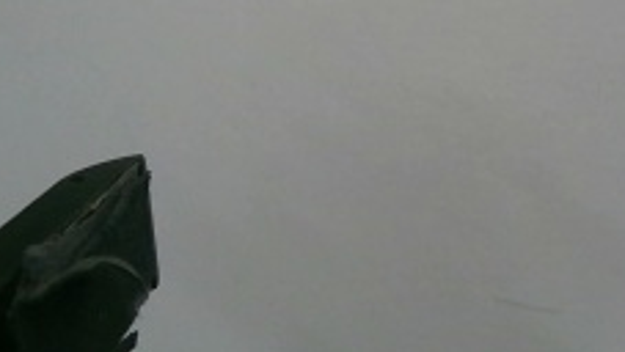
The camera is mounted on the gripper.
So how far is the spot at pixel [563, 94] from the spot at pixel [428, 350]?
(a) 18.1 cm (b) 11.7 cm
b
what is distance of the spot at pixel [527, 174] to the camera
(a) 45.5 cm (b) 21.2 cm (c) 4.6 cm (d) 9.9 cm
b
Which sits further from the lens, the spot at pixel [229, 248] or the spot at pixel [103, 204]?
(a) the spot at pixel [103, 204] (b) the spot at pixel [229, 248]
b
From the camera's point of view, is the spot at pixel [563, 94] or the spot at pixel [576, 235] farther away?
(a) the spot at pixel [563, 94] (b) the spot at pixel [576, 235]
a
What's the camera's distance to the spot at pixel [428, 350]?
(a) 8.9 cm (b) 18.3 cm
b
